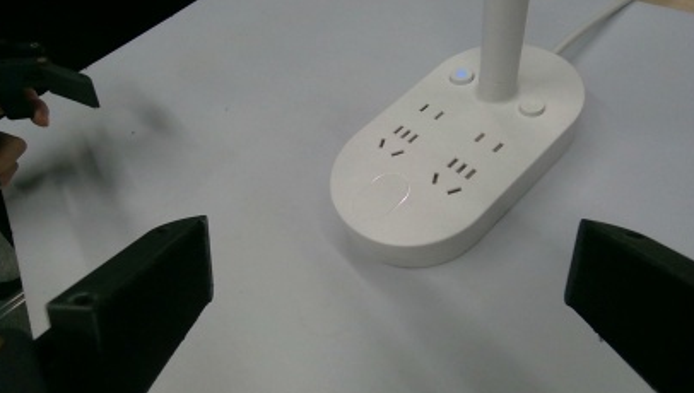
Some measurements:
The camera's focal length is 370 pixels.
(1) Ranking the spot at pixel (70, 293) and the spot at pixel (127, 197) by distance from the camera, which comes out farther?
Solution: spot at pixel (127, 197)
(2) what's the real distance the spot at pixel (289, 84) to the spot at pixel (77, 217)
[metres] Just the number.
Solution: 0.219
(3) I need to know if the spot at pixel (289, 84) is closer than 0.2 metres to the camera. Yes or no?
Solution: No.
(4) Say the depth of the spot at pixel (77, 217). [metres] Just the number.
Solution: 0.321
(5) the depth at the spot at pixel (435, 199) (metres)? Just the number.
Solution: 0.203
(6) Depth-wise, which is further back, the spot at pixel (125, 173) or the spot at pixel (501, 52)?
Solution: spot at pixel (125, 173)
(7) The spot at pixel (70, 293) and the spot at pixel (127, 197): distance (metres)? Just the number.
Solution: 0.296
